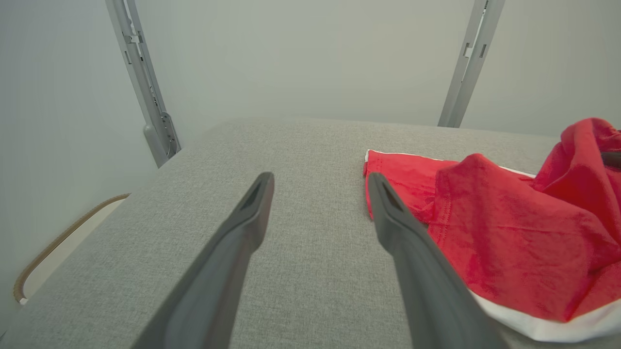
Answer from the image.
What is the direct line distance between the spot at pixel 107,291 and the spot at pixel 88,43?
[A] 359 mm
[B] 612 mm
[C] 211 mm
B
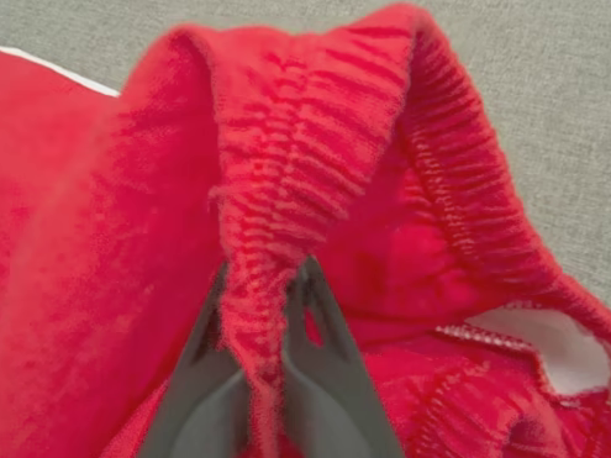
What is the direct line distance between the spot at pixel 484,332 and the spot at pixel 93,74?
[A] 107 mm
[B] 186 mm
B
